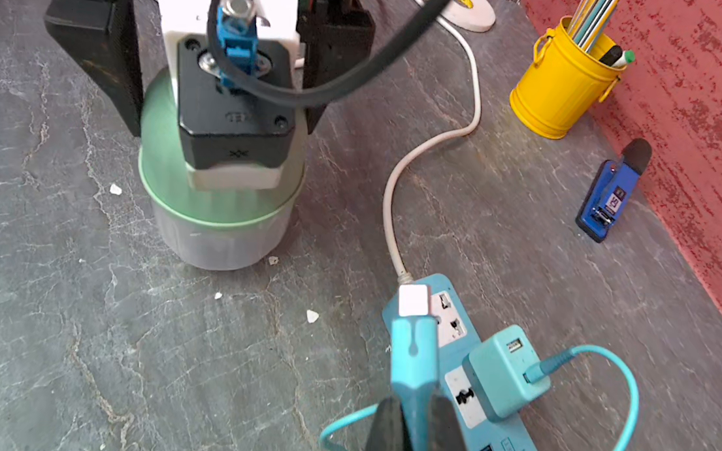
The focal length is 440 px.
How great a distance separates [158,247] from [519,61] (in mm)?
549

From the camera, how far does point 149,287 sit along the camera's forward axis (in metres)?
0.304

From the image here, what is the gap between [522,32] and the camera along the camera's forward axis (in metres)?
0.688

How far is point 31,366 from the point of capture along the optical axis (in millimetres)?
267

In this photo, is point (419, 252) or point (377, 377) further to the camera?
point (419, 252)

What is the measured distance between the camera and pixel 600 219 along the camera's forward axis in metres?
0.455

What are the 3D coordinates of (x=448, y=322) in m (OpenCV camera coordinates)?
(0.066, 0.064, 0.320)

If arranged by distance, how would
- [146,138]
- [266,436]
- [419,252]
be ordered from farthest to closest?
[419,252] → [266,436] → [146,138]

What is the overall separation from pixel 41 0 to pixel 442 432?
0.477 metres

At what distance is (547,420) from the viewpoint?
0.337m

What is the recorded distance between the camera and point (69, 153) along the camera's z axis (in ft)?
1.096

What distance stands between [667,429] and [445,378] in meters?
0.230

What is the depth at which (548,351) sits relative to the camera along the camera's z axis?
0.371 metres

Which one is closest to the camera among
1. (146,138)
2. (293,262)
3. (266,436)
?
(146,138)

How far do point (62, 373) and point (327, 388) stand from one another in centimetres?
14.5

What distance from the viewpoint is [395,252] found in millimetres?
359

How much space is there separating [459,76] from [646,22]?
288mm

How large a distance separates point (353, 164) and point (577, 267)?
9.86 inches

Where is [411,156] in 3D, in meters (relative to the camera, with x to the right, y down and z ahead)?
(0.052, -0.064, 0.423)

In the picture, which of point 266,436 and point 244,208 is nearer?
point 244,208

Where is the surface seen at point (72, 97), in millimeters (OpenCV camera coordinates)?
(-215, -93, 358)

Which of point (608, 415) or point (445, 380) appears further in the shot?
point (608, 415)

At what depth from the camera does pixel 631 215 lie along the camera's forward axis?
0.514 meters
